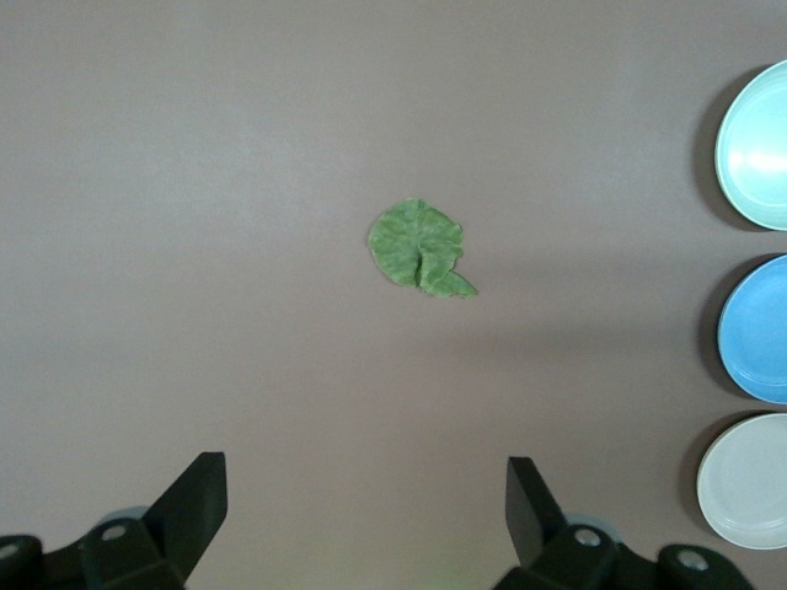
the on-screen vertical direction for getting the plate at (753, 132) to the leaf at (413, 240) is down
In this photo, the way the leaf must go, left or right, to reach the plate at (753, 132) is right.
